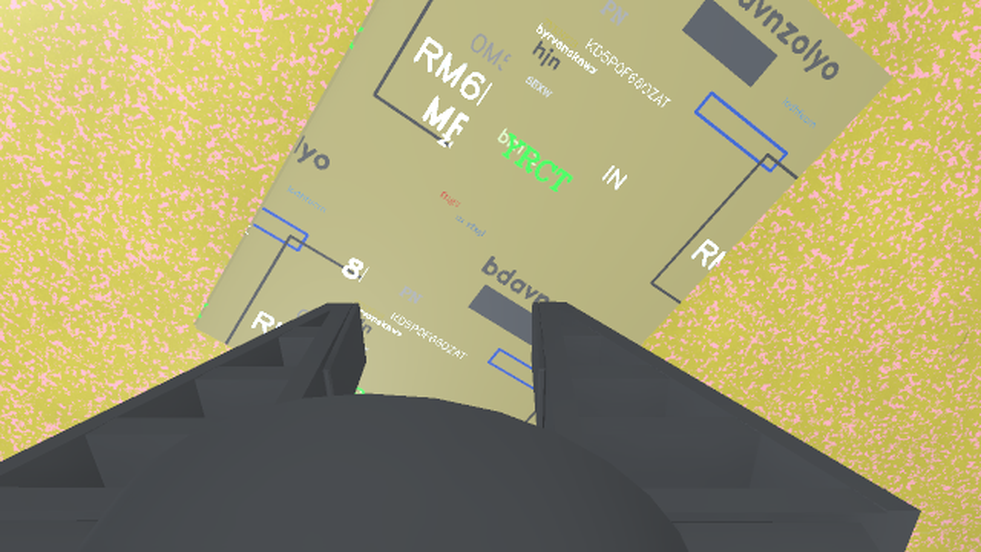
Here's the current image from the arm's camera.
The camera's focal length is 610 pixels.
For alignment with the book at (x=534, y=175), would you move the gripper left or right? That's right.
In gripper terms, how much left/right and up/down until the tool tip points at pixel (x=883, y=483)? About 169 millimeters to the right and 132 millimeters down.
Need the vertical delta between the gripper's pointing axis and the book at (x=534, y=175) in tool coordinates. Offset is 8 millimeters up.
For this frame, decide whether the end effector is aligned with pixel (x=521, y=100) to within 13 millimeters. No
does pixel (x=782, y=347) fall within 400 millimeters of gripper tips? Yes
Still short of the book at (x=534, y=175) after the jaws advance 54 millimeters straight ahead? Yes
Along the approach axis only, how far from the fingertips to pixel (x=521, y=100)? Looks like 70 millimeters.
